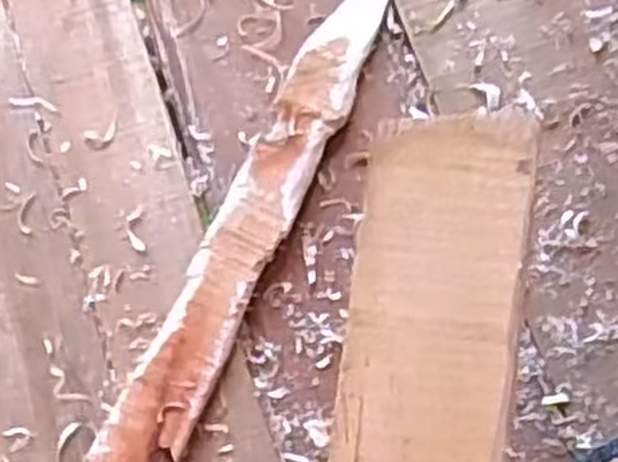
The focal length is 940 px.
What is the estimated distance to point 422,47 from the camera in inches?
27.20

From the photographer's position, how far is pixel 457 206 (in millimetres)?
261

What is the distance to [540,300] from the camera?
2.011 feet

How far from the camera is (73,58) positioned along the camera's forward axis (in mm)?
705

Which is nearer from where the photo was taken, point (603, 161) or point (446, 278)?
point (446, 278)

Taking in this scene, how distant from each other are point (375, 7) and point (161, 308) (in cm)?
26.8

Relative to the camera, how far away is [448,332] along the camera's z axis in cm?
25.2

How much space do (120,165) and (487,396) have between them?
1.537ft

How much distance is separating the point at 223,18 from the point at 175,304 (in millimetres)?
227

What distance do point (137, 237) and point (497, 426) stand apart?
0.440m

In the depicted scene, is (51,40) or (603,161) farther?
(51,40)

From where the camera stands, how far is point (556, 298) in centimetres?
61.3

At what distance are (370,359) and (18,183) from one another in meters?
0.476

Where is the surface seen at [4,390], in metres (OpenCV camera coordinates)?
(-0.196, 0.104, 0.613)

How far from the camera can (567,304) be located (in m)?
0.612

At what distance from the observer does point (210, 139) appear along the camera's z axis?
678 millimetres

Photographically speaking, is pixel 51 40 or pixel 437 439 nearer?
pixel 437 439

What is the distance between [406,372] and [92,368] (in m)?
0.409

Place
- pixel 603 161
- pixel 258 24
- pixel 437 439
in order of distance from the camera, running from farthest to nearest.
pixel 258 24, pixel 603 161, pixel 437 439

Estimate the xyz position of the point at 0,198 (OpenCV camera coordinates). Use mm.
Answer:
(-211, -21, 664)

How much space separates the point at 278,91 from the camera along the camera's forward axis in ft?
2.218

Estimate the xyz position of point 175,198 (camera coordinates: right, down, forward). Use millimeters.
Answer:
(-91, -22, 655)

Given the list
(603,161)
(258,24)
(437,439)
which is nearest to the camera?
(437,439)
